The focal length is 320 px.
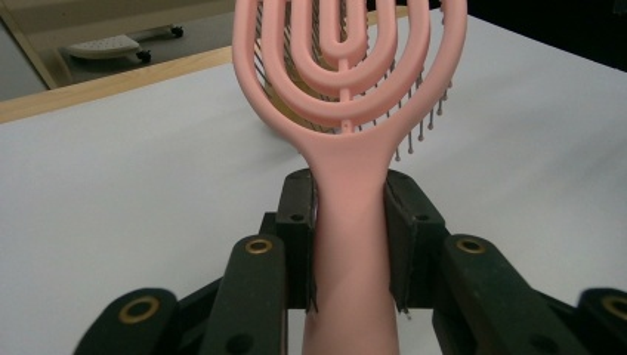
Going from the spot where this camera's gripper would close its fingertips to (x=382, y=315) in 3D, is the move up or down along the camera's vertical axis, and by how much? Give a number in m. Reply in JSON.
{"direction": "down", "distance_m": 0.025}

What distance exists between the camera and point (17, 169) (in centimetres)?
27.3

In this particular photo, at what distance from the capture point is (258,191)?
0.255 m

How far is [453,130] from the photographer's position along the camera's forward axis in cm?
31.0

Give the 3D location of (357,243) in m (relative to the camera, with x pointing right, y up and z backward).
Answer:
(0.010, -0.016, -0.078)

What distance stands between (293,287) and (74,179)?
0.907 ft

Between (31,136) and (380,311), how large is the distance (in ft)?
1.222

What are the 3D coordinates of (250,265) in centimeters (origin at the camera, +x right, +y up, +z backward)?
(-1.1, -1.6, -5.8)

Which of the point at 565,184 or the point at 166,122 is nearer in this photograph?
the point at 565,184

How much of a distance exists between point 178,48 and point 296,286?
2.003m

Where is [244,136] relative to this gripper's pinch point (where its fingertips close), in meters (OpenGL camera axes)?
(-0.075, 0.046, -0.191)

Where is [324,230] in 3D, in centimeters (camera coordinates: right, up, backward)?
(0.3, -1.3, -8.1)

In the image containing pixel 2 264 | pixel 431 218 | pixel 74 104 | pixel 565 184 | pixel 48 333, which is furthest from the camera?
pixel 74 104

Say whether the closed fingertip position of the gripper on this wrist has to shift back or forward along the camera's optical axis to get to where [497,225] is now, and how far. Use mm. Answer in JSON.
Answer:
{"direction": "forward", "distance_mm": 119}

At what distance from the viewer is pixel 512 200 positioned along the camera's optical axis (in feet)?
0.815

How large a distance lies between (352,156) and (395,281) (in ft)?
0.107

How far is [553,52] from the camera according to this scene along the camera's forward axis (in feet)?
1.416

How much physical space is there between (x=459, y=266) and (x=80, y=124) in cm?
37.4

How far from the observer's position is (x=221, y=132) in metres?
0.309

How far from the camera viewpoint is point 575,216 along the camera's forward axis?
0.238 metres

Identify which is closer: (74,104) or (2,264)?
(2,264)

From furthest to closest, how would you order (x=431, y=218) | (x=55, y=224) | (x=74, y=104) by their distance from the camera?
(x=74, y=104), (x=55, y=224), (x=431, y=218)

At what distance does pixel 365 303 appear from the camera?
0.074 meters

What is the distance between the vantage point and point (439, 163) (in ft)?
0.912

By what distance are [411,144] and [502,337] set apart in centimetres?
26.5

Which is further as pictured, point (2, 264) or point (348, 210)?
point (2, 264)

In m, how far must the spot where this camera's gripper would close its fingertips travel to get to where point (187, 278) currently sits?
0.139
